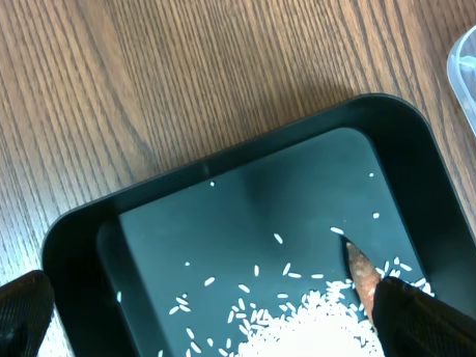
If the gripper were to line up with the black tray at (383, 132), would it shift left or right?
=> right
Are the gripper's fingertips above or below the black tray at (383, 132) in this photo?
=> below
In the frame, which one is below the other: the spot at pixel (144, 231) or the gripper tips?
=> the gripper tips
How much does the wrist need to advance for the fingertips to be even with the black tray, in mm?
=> 93 mm
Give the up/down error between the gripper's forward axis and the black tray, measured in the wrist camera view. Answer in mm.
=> up 14 mm
